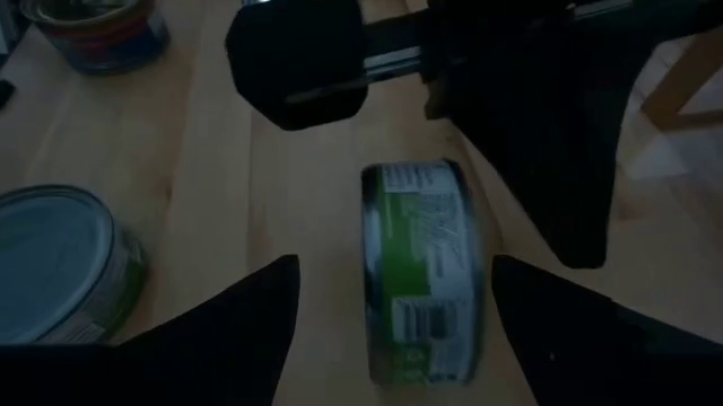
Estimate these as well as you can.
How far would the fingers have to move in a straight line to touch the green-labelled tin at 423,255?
I'd put it at 0.3 inches.
